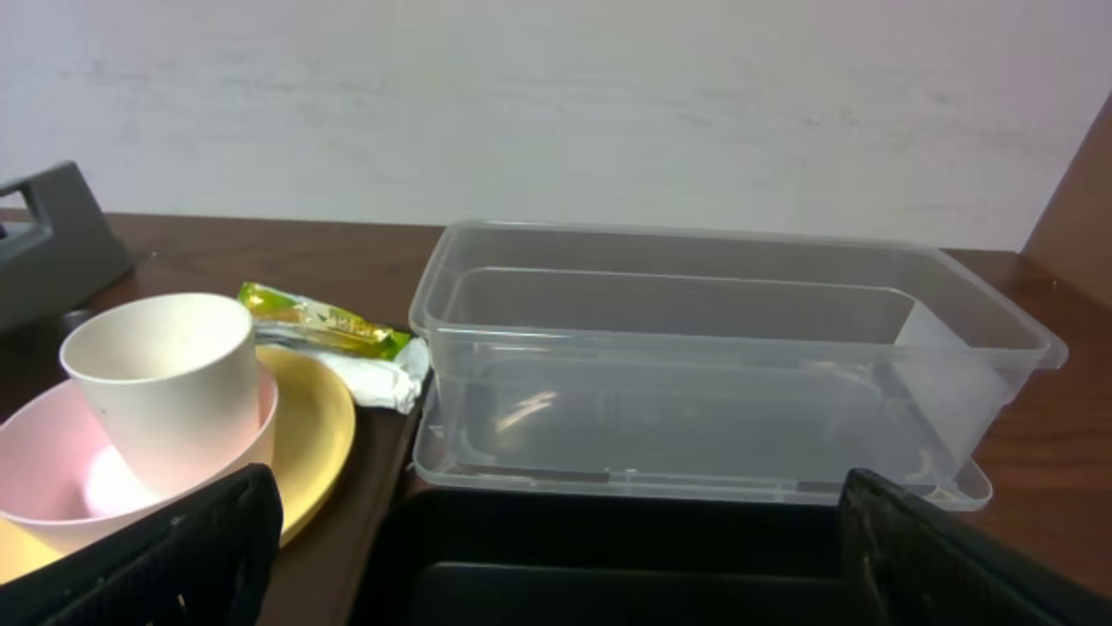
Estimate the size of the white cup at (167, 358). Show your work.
Real size ≈ 9.0 cm
Edge pixels: (133, 303), (230, 457)
Apparent size = √((230 − 133)² + (457 − 303)²) = 182 px
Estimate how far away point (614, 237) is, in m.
0.36
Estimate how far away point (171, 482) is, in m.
0.26
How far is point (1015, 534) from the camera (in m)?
0.30
